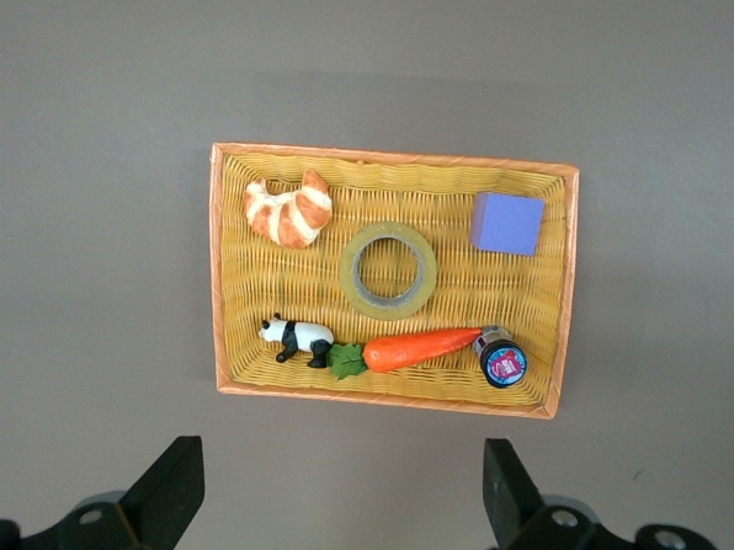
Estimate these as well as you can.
> What's the distance from my viewpoint to the tray seen at 468,282 (mm)?
582 mm
> Which object has the greater depth, the spot at pixel 386,367 or the spot at pixel 517,478?
The spot at pixel 386,367
> How far does the spot at pixel 657,282 lie from the point of view of this shot (mm)?
573 mm
> From the camera, how far is the spot at pixel 115,546 (mm)?
90 mm
> distance the spot at pixel 239,54 and the spot at pixel 657,282
(Unit: mm)
570 mm
> Say whether the spot at pixel 239,54 is located less than 250 mm from the camera that shot this.
No
> How far are the spot at pixel 322,329 and the tray seen at 468,282 from each other (mm)?
187 mm
> Is the spot at pixel 322,329 in front of the spot at pixel 490,442, as seen from the camera?
No
